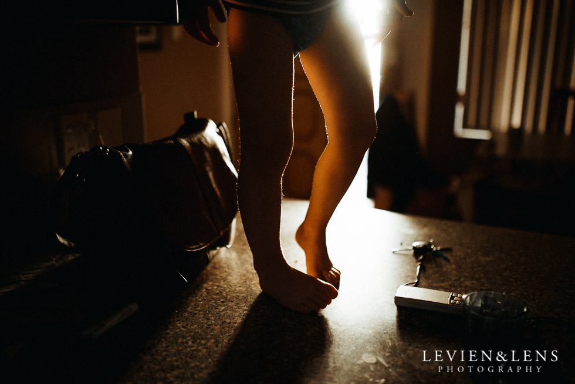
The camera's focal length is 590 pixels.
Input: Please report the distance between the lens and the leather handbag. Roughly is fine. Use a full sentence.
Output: The range from the camera to the leather handbag is 0.94 metres.
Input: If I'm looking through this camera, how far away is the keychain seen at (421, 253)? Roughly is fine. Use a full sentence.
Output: As far as I can tell, the keychain seen at (421, 253) is 1.13 metres from the camera.
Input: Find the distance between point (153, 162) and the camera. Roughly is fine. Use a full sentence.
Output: Point (153, 162) has a depth from the camera of 0.96 metres.
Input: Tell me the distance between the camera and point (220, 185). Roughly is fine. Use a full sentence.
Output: The distance between the lens and point (220, 185) is 1.07 metres.
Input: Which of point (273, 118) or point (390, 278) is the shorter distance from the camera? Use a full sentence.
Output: Point (273, 118) and point (390, 278) differ in depth, and the closer of them is point (273, 118).
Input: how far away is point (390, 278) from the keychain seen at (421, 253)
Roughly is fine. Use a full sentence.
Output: The 3D distance between the keychain seen at (421, 253) and point (390, 278) comes to 0.11 metres.
